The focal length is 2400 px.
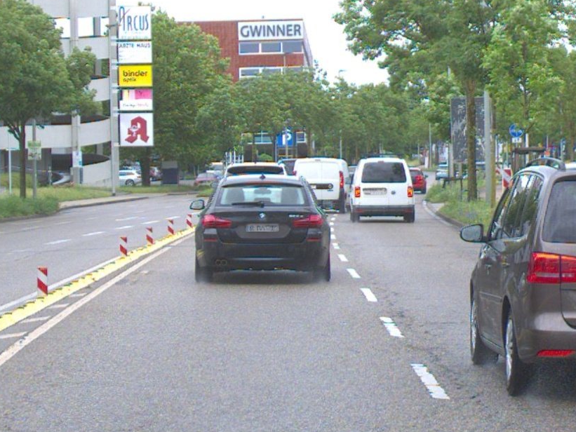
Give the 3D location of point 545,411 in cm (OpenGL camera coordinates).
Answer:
(169, -127, -1574)

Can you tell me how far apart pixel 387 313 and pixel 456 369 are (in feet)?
23.9

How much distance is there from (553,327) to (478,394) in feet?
5.35

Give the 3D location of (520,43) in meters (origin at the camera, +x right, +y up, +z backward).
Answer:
(5.08, 3.75, -52.58)

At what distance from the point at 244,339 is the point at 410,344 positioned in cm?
157

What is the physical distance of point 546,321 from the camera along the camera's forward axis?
1547 centimetres

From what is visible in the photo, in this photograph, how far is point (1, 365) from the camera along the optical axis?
19406 mm

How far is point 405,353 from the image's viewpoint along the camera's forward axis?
798 inches

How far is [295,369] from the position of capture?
18.8m

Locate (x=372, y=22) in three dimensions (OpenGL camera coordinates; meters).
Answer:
(2.52, 5.75, -71.94)

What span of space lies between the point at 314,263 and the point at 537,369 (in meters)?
16.0

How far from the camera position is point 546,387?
51.1 feet

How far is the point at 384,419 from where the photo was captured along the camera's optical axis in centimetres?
1514

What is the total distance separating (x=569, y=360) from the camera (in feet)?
49.9

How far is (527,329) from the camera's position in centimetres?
1634

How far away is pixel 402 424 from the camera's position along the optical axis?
14948 mm

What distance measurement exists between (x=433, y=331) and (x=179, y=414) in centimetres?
776
